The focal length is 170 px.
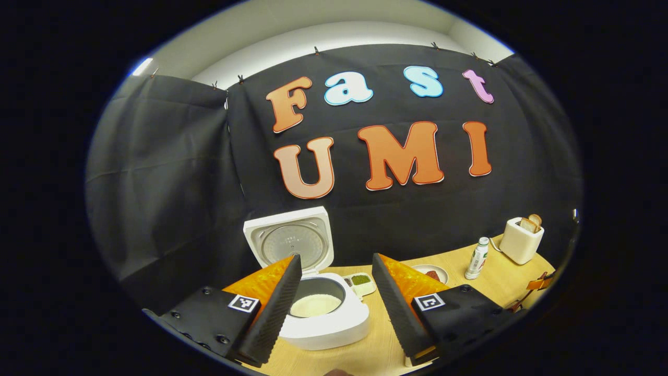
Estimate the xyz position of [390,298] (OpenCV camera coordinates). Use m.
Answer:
(0.038, 0.083, 0.086)

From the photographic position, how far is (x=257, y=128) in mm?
878

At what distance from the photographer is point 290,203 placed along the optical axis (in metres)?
0.908

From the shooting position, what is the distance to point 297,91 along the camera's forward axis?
0.752 meters

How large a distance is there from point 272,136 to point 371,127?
542 millimetres

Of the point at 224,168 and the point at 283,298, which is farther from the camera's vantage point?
the point at 224,168

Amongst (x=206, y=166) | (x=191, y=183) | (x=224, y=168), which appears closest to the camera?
(x=191, y=183)

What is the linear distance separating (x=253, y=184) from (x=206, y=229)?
0.433 meters

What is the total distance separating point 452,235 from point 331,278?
0.635 m

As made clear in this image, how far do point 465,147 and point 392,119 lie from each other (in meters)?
0.386

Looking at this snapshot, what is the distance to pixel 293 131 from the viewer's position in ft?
2.621

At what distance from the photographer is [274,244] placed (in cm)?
43.8

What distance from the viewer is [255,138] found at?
0.885 meters

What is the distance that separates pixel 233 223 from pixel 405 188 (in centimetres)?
92.4

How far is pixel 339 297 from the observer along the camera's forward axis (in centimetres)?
44.6

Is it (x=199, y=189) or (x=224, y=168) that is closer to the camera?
(x=199, y=189)

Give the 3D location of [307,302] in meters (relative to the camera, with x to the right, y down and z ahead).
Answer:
(-0.091, 0.430, 0.444)

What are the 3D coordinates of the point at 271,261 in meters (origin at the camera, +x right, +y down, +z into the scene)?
(-0.194, 0.247, 0.448)

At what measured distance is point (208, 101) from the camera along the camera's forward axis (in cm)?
70.2

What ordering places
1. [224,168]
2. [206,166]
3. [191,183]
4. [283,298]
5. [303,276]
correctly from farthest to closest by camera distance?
[224,168] → [206,166] → [191,183] → [303,276] → [283,298]

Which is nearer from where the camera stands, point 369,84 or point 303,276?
point 303,276

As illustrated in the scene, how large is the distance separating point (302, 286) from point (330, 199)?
18.64 inches

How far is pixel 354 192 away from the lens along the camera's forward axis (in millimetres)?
764
